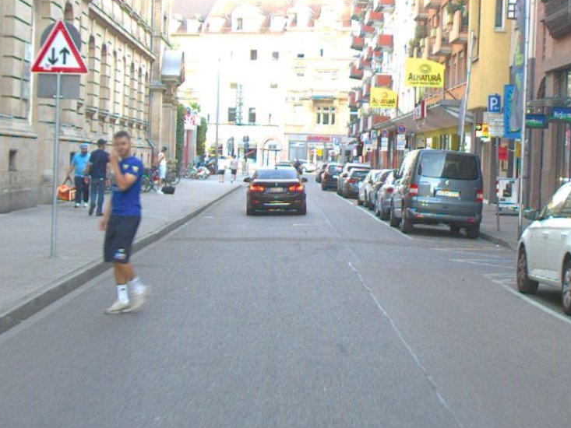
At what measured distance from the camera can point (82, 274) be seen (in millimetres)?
15821

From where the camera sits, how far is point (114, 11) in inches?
2149

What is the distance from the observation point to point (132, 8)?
196 ft

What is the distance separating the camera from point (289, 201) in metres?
36.9

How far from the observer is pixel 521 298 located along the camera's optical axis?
14.9 metres

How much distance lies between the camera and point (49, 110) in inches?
1400

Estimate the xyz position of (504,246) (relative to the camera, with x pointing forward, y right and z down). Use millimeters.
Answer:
(26397, 4609, 651)

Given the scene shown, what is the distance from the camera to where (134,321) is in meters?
12.1

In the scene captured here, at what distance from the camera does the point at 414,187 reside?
29.8 metres

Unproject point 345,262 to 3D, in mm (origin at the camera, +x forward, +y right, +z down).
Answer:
(19048, 912, 703)

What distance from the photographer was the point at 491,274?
18347 mm

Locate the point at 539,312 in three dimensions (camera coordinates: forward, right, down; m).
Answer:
(13.53, 2.74, 1.01)

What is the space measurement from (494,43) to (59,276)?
3075 centimetres
